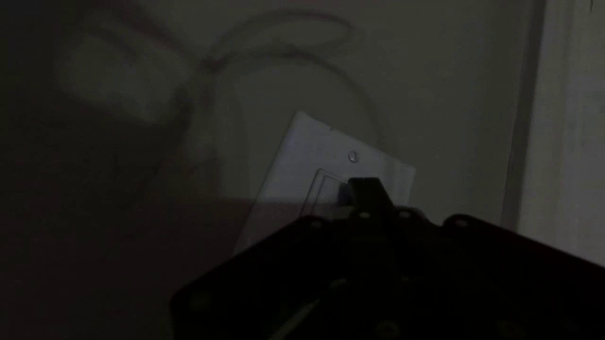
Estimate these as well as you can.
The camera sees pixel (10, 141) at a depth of 6 in.
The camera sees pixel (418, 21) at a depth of 9 in.
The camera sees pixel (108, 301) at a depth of 6 in.
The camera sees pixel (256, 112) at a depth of 7 in.
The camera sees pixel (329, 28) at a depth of 8 in.
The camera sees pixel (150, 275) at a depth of 6 in.
